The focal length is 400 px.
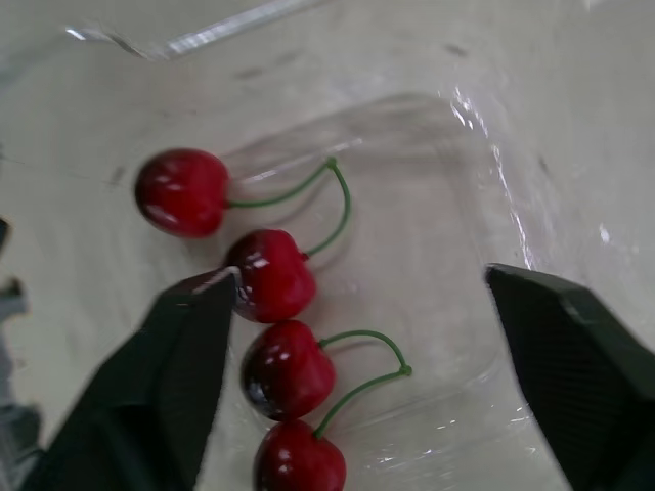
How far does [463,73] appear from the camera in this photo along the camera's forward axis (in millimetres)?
150

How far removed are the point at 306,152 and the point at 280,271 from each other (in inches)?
1.91

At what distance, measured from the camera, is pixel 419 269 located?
153 mm

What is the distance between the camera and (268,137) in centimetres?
15.2

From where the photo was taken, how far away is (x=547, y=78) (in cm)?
15.0

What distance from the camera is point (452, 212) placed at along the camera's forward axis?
0.15 metres

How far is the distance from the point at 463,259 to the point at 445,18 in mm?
91

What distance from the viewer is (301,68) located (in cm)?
15.1

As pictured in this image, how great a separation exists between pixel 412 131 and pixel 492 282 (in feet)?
0.24

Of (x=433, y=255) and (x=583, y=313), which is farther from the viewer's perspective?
(x=433, y=255)

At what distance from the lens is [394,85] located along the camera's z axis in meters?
0.15

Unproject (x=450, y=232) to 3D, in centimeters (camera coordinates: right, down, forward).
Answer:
(4.7, -0.5, 15.2)

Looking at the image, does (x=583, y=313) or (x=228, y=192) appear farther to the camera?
(x=228, y=192)

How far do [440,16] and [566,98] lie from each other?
0.186 ft

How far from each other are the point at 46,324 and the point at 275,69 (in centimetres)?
13.5

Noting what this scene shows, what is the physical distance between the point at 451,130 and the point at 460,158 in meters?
0.01

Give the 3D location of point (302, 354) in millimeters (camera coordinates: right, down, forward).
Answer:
(-9, 36, 135)

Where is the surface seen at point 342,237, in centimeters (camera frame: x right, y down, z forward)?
(0.5, -0.3, 15.3)

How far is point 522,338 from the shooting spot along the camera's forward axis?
0.282 feet

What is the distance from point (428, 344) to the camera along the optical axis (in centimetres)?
15.3

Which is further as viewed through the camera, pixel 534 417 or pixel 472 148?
pixel 472 148
